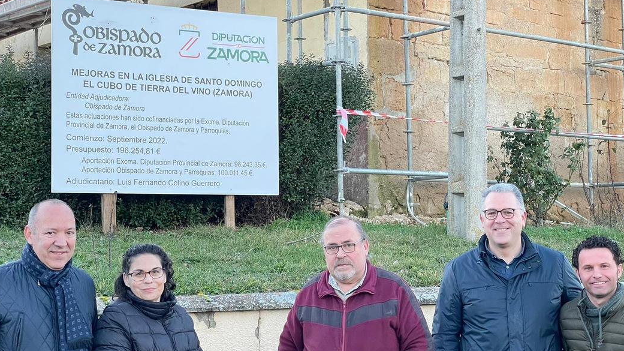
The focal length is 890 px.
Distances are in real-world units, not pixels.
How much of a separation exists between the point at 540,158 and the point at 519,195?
23.2ft

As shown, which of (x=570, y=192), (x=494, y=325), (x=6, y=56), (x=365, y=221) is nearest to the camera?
(x=494, y=325)

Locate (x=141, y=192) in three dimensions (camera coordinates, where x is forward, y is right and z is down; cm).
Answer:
(933, -178, 18)

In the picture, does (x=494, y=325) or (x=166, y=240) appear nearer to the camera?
(x=494, y=325)

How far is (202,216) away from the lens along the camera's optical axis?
10.0 m

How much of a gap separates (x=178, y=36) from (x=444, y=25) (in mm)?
3566

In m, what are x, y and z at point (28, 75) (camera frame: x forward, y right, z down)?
(9.41, -2.98, -1.05)

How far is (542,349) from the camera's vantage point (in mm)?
3953

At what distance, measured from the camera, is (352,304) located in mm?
3996

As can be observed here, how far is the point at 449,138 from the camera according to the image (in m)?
9.49

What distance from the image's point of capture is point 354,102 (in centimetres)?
1055

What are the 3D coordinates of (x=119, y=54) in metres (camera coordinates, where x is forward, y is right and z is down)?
(9.34, -2.01, -1.26)

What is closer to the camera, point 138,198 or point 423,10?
point 138,198

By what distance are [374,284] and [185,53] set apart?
6.15 meters

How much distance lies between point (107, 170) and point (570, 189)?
786cm

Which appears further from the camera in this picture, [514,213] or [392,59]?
[392,59]

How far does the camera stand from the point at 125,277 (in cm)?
414

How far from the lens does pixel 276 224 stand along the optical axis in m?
10.0

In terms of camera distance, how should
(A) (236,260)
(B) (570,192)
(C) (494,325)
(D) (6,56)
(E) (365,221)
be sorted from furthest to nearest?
1. (B) (570,192)
2. (E) (365,221)
3. (D) (6,56)
4. (A) (236,260)
5. (C) (494,325)

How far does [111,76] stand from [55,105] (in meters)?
0.66

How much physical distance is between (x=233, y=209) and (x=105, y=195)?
1.42 meters

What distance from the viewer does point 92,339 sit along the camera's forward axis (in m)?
3.98

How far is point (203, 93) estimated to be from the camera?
966 centimetres
